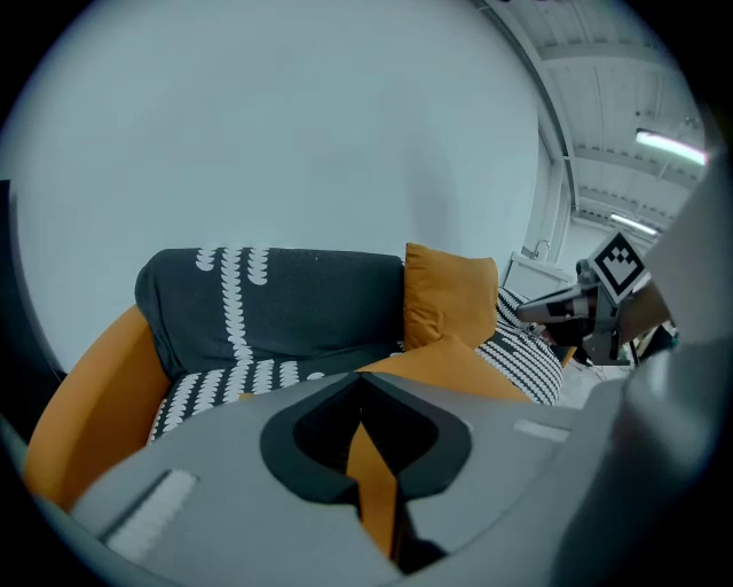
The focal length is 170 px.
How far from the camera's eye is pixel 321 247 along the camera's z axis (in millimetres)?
494

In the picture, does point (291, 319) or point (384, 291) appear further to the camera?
point (384, 291)

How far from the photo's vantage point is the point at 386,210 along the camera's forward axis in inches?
21.36

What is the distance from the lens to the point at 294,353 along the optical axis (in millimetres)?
448

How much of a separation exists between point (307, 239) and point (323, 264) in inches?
3.74

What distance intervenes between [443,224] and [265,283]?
0.706 meters

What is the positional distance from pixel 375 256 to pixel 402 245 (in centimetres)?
14.8

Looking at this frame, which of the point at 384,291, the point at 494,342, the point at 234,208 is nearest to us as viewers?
the point at 234,208

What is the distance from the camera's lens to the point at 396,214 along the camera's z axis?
566 millimetres

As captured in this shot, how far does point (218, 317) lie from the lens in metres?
0.339

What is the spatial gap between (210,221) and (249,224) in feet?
0.342

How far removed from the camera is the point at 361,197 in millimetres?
490

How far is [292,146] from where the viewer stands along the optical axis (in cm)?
35.3

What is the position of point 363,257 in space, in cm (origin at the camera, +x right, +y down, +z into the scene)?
(-0.4, -10.9, 52.1)

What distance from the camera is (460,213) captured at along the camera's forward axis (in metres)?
0.703

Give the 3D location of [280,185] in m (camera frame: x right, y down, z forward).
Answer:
(-0.221, -0.281, 0.382)

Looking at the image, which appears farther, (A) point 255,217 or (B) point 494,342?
(B) point 494,342
